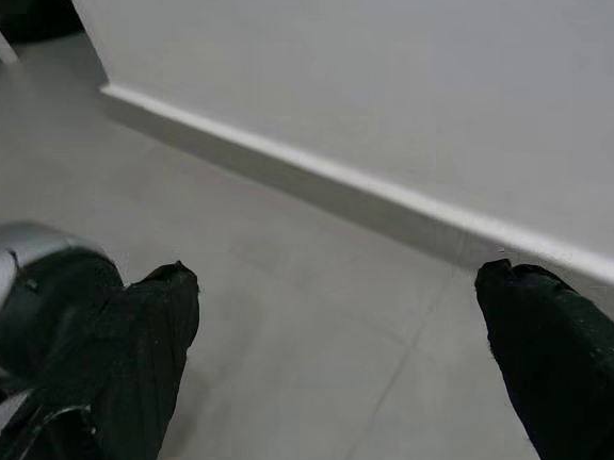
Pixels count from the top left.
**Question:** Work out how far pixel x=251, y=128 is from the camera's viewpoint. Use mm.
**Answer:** About 827 mm

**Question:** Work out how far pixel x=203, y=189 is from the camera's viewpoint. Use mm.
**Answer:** About 874 mm

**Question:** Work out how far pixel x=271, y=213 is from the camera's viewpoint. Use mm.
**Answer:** About 829 mm

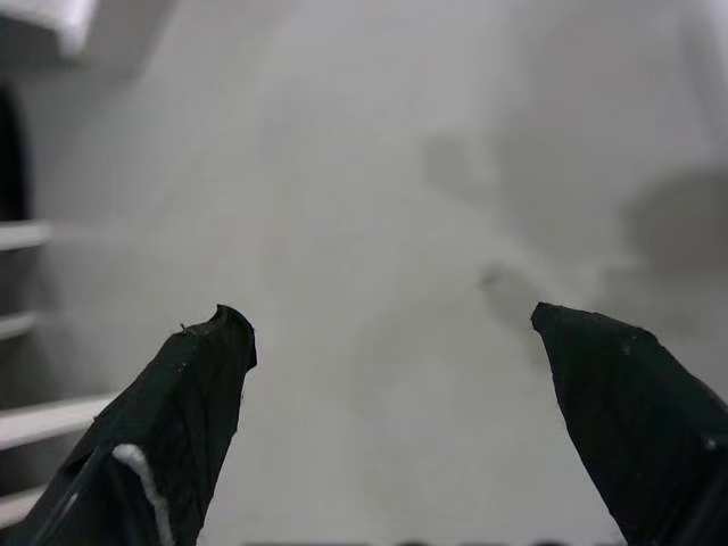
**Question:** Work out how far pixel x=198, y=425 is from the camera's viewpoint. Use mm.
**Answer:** About 75 mm

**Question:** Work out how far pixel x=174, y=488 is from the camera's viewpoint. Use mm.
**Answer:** About 67 mm

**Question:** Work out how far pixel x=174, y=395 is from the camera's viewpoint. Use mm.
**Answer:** About 68 mm

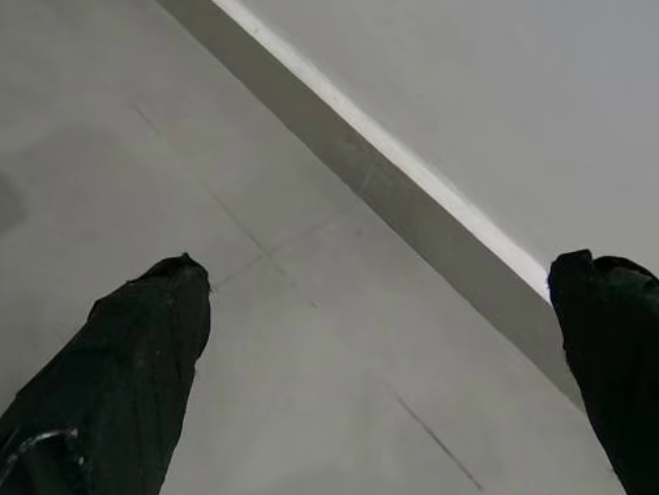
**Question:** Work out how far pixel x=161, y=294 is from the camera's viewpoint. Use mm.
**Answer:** About 84 mm

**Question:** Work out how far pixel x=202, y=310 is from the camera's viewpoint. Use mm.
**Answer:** About 102 mm

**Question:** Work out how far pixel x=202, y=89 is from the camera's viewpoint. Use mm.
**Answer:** About 828 mm

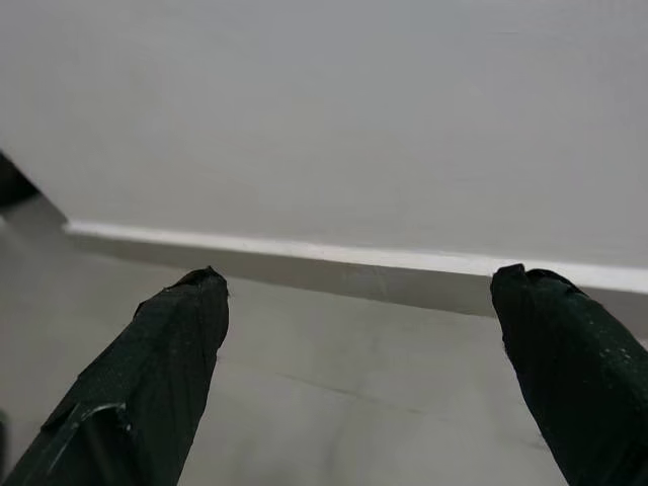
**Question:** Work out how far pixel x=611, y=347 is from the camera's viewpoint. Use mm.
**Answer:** About 65 mm

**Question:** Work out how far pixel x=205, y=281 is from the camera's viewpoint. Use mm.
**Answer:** About 92 mm

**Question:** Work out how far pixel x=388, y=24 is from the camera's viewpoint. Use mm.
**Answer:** About 397 mm

